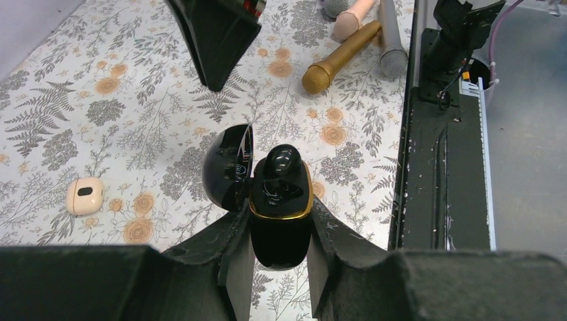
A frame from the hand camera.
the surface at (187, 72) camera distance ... 533mm.
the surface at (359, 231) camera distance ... 403mm.
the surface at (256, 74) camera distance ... 536mm.
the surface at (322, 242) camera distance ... 85mm.
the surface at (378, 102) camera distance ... 514mm.
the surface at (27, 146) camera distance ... 449mm.
